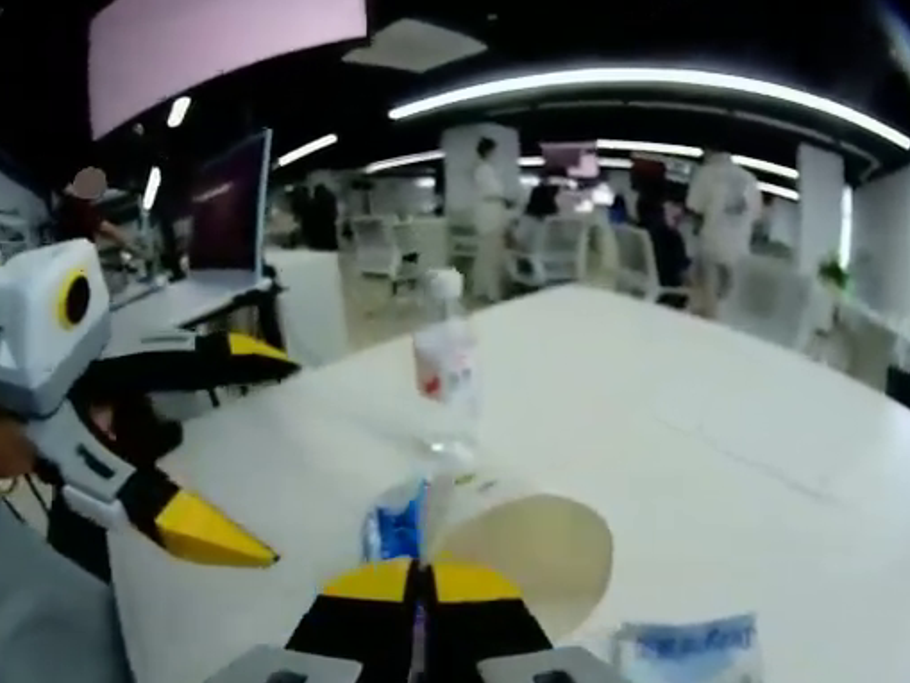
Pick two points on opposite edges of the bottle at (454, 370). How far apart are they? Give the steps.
Actual size ≈ 5.5 cm
Edge pixels: (417, 374), (476, 368)
Apparent size = sqrt((476 - 417)^2 + (374 - 368)^2) = 59 px
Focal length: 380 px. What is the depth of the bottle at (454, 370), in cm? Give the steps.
Distance from the camera = focal length * actual size / apparent size = 380 * 5.5 / 59 = 35.4 cm
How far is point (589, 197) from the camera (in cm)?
283.5
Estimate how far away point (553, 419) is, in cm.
43.1
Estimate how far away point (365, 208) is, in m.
5.28
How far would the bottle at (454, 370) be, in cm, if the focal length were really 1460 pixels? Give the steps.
Distance from the camera = focal length * actual size / apparent size = 1460 * 5.5 / 59 = 136.1 cm
